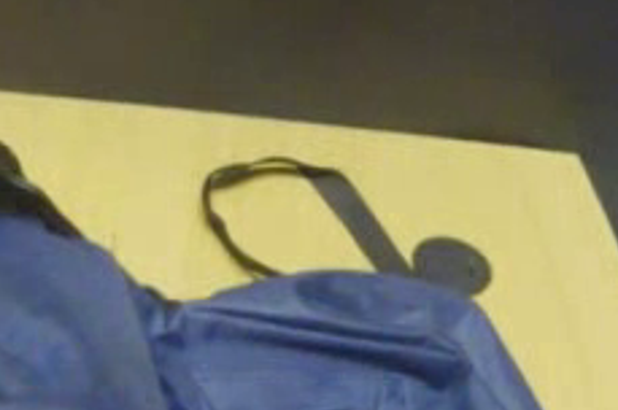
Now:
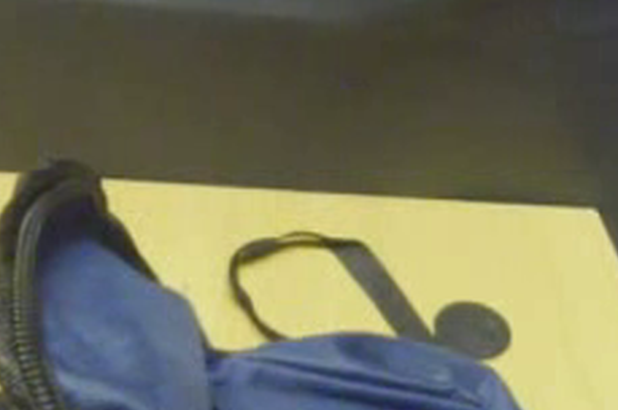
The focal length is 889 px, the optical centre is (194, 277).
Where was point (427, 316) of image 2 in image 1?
[406, 250]
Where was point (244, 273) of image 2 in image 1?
[216, 198]
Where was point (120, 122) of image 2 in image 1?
[93, 37]
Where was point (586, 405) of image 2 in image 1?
[569, 352]
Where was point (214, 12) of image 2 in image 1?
out of view
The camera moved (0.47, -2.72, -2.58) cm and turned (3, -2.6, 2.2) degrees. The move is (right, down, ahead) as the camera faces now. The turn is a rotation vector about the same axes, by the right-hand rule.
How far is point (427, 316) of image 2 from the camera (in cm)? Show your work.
In image 1: (406, 250)
Lens distortion: too large to triangulate
Depth by eye ≈ 61.3 cm
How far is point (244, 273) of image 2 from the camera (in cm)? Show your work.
In image 1: (216, 198)
Lens distortion: too large to triangulate
Depth by eye ≈ 64.2 cm
